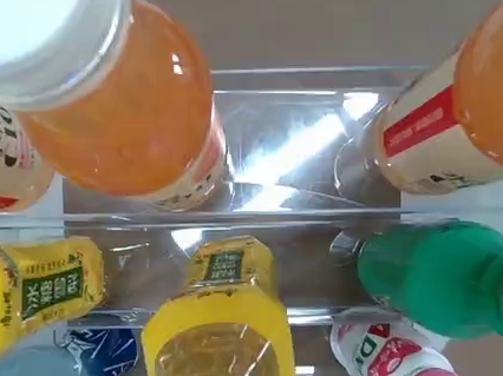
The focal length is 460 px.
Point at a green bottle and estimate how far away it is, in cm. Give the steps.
Position in the image: (453, 275)
Endpoints: (481, 335), (502, 237)
Size in the image = sqrt((502 - 481)^2 + (335 - 237)^2) = 100 px
Real size: about 4.9 cm
Distance = focal length * real size / size in the image = 460 * 4.9 / 100 = 22.5 cm
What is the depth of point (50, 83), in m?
0.082
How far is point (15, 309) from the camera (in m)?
0.216
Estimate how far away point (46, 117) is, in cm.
10.0
